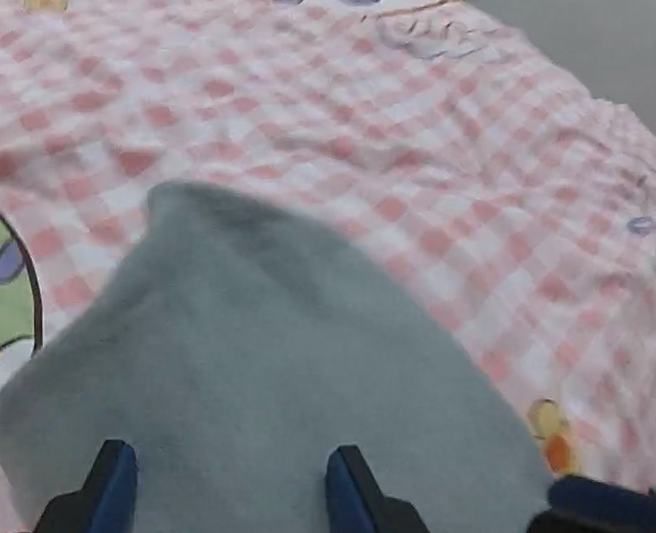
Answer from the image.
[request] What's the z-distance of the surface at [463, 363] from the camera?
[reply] Roughly 181 millimeters
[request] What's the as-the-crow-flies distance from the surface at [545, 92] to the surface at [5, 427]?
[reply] Roughly 517 millimeters
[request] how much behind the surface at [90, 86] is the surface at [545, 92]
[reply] Roughly 157 millimeters
